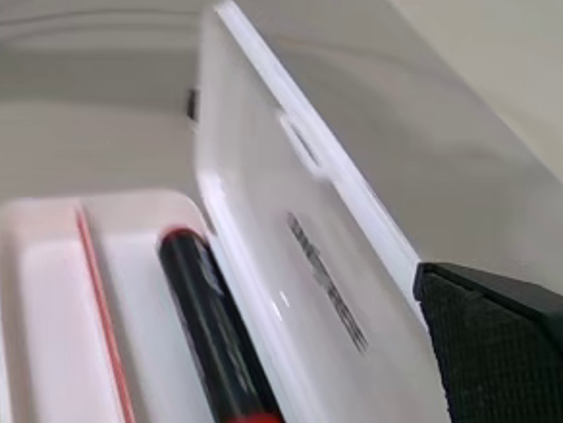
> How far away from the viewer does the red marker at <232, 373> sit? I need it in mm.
Roughly 247 millimetres
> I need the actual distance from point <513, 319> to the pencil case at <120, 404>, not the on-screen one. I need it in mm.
Roughly 191 millimetres
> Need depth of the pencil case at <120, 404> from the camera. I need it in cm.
Roughly 25.0 centimetres
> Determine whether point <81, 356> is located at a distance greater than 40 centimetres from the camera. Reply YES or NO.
NO
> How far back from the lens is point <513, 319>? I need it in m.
Roughly 0.085 metres
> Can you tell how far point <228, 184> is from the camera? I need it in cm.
Roughly 29.2 centimetres
